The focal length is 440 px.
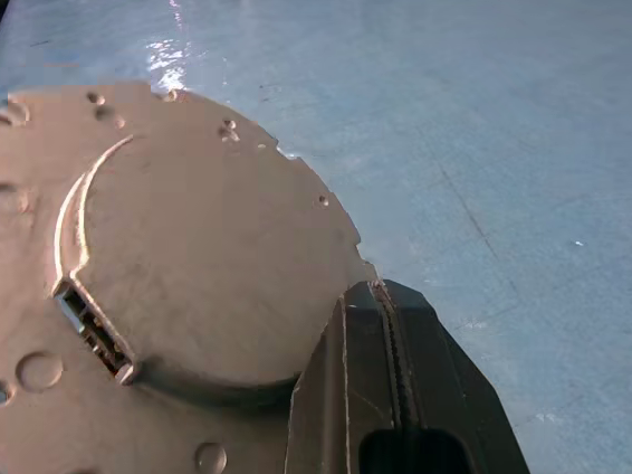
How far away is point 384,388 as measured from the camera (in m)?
0.064

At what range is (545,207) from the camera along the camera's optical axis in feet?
0.644

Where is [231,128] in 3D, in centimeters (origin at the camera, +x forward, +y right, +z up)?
(11.9, -2.2, 2.9)

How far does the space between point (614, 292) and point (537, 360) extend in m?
0.046

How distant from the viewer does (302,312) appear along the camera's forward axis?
0.313ft

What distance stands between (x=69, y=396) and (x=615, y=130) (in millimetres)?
266

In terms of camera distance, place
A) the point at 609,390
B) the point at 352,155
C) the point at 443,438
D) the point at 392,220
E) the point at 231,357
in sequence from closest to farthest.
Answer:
1. the point at 443,438
2. the point at 231,357
3. the point at 609,390
4. the point at 392,220
5. the point at 352,155

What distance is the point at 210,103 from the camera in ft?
0.393

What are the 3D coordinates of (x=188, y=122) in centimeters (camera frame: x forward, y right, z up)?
(11.0, -3.1, 2.8)

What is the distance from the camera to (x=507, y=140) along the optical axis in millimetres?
231

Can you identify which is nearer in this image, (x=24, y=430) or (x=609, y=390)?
(x=24, y=430)

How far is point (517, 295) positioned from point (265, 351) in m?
0.120

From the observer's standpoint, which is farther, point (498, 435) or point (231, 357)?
point (231, 357)

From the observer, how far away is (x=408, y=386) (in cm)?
6.4

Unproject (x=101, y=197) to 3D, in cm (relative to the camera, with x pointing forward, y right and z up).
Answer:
(8.4, -4.0, 0.7)

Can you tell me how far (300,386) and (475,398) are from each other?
0.086 ft

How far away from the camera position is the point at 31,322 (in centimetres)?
7.1

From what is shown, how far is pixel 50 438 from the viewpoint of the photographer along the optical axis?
65 millimetres

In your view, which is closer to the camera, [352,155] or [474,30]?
[352,155]

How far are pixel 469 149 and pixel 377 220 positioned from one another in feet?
0.230

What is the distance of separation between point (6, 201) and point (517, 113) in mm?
246

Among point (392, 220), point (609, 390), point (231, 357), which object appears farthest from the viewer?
point (392, 220)

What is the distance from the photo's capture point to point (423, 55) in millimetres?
306
